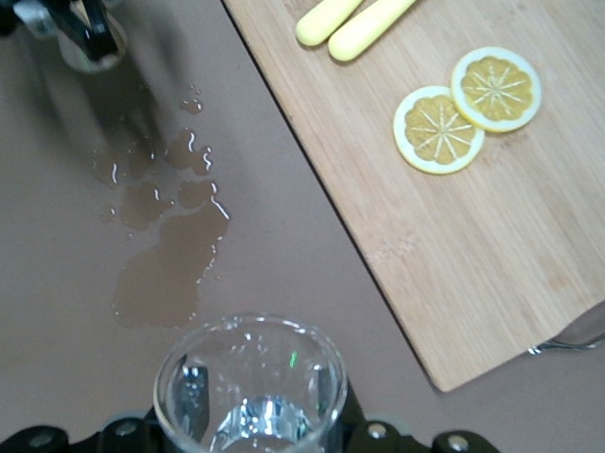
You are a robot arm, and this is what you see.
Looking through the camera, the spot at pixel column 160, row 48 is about 33.4 centimeters away.
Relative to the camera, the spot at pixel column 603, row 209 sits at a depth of 27.8 centimeters.
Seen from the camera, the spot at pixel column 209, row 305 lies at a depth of 30.7 centimeters.
